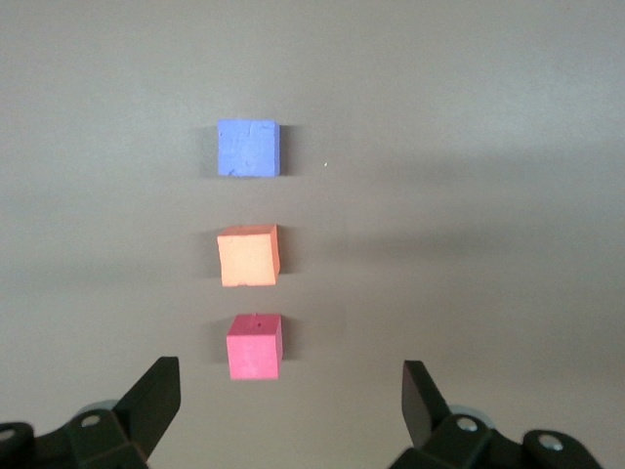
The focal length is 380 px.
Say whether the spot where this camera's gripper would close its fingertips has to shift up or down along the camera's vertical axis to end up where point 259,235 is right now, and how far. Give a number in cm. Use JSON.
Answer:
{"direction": "up", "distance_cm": 6.5}

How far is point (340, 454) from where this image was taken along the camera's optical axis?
56.1 centimetres

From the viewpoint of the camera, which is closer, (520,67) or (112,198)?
(520,67)

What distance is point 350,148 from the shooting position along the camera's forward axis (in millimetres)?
459

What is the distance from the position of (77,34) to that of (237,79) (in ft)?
0.618

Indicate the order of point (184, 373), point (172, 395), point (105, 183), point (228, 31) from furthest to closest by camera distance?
1. point (184, 373)
2. point (105, 183)
3. point (228, 31)
4. point (172, 395)

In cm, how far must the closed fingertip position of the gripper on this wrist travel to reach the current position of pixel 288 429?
44.5

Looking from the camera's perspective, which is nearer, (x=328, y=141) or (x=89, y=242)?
(x=328, y=141)

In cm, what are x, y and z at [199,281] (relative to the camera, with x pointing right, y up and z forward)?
(-15.3, -5.7, 50.0)

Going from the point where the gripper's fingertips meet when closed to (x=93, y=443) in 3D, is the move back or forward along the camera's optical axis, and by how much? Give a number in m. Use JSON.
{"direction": "back", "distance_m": 0.068}

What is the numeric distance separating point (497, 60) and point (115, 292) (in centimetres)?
55.8

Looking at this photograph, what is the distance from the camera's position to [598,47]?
0.432 metres

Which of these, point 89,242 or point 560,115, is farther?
point 89,242

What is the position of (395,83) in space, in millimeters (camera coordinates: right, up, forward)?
(94, 182, 442)

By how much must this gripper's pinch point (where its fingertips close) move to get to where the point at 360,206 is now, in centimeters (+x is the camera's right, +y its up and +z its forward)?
(6.7, 10.2, 31.2)

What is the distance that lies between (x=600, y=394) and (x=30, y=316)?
0.803m

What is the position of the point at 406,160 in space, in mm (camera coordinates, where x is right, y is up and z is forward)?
(111, 95, 462)

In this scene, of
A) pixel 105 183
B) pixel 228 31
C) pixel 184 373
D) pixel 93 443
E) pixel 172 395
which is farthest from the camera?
pixel 184 373

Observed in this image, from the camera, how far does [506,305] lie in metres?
0.505

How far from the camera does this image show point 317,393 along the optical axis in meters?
0.537

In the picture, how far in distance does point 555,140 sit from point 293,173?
0.321 meters

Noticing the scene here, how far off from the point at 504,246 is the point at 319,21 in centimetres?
35.6

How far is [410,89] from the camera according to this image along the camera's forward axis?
0.443m

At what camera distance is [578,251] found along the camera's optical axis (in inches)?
19.20

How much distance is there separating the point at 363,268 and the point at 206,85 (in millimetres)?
295

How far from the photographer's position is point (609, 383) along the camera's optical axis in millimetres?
532

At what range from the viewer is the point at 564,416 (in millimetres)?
545
